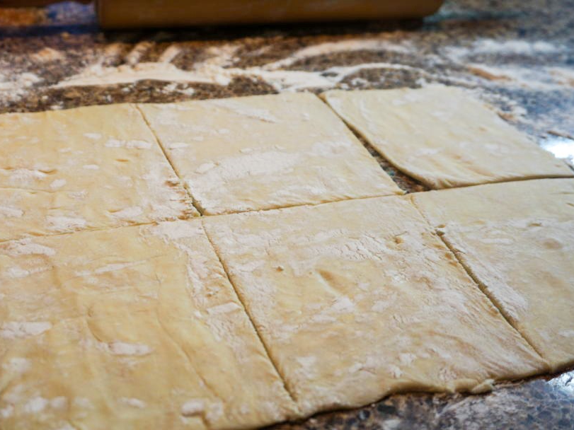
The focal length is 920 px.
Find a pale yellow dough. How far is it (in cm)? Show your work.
Location: (364, 304)
Endpoints: (208, 235), (541, 370)
Size in the image = √((541 − 208)² + (370 − 235)²) = 359 px
True size ≈ 16.5 cm
Depth = focal length × true size ÷ size in the image = 920 × 16.5 ÷ 359 = 42.3 cm
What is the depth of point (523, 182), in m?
0.498
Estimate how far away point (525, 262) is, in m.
0.451
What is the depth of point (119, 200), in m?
0.458
